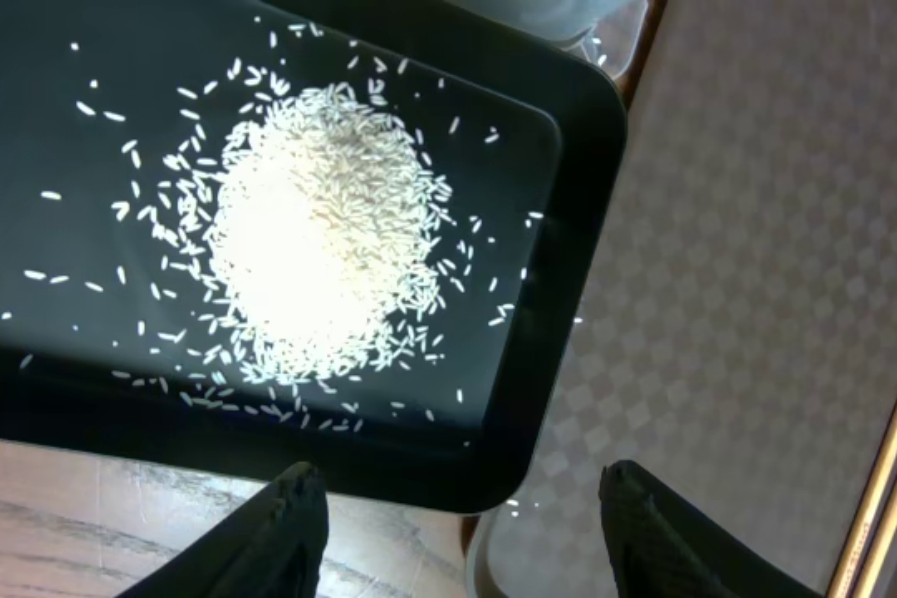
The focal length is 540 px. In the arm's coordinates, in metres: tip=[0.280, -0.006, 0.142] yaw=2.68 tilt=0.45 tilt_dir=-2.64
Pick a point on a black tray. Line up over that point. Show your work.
Black tray: at (14, 147)
Going straight down, the gripper lands at: (368, 344)
Gap right in the image: about -0.131 m
Gap up in the image: about 0.079 m
Image right, in the arm's axes = (cos(yaw), sin(yaw)) = (cos(2.68), sin(2.68)) = (-0.895, 0.445)
Image up, in the arm's axes = (-sin(yaw), cos(yaw)) = (-0.445, -0.895)
Move = gap right * image right + gap up * image up = -0.131 * (-0.895, 0.445) + 0.079 * (-0.445, -0.895) = (0.082, -0.129) m
New position = tip + move = (0.280, -0.006) + (0.082, -0.129) = (0.362, -0.135) m
Distance to move = sqrt(0.082^2 + (-0.129)^2) = 0.153 m
Already lined up (within 0.02 m)? 0.153 >= 0.02, so no
